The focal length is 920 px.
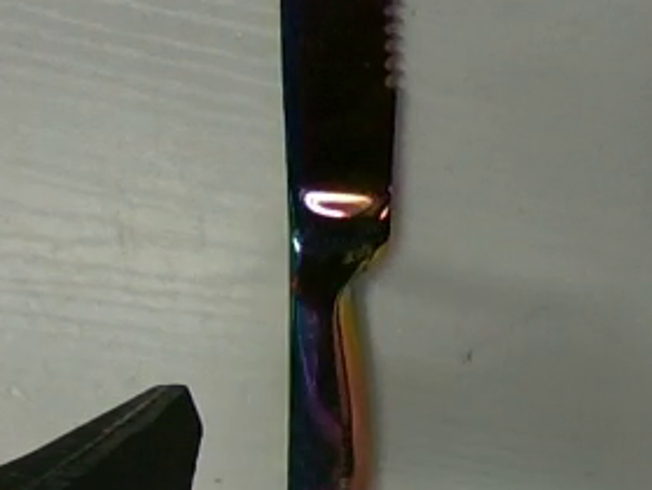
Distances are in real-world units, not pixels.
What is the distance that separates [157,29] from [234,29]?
1.4 cm

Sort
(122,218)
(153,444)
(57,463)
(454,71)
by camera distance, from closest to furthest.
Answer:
(57,463)
(153,444)
(454,71)
(122,218)

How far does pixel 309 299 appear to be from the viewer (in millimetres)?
174

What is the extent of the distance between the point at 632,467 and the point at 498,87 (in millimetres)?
82

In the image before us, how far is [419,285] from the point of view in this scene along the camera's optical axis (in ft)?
0.57

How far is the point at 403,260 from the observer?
17.2 centimetres

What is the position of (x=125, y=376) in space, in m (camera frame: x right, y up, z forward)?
(-0.040, -0.027, 0.193)

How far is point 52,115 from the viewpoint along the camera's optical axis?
17.4cm

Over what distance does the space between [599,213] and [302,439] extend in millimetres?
75

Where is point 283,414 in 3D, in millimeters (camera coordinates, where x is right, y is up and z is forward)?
(-8, -35, 190)

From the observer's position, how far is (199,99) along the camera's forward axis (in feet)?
0.55

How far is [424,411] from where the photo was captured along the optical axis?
7.22 inches

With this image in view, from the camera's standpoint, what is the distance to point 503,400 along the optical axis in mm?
179

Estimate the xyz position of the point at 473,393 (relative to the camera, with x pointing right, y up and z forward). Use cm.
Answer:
(2.9, -2.9, 18.0)

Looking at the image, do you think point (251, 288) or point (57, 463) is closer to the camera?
point (57, 463)

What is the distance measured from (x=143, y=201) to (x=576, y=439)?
96 mm

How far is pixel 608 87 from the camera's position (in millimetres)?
153

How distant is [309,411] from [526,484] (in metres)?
0.05

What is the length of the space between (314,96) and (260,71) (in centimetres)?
1.1

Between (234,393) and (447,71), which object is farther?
(234,393)

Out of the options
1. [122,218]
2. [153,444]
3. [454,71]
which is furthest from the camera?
[122,218]

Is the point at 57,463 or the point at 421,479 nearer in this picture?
the point at 57,463

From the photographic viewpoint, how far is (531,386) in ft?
0.58
